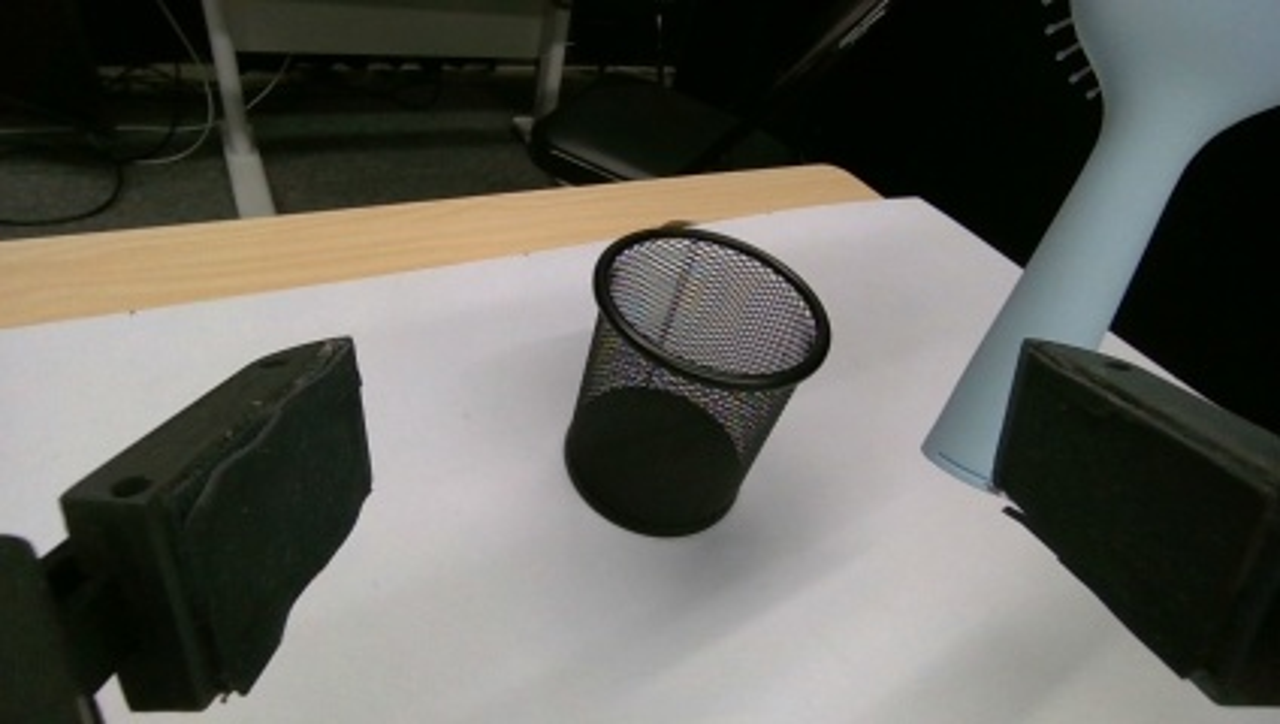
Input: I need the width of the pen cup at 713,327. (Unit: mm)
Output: Somewhere near 75 mm.
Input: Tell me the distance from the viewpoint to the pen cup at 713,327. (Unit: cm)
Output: Looks like 29.2 cm.
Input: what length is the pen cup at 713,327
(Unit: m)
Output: Probably 0.128 m.
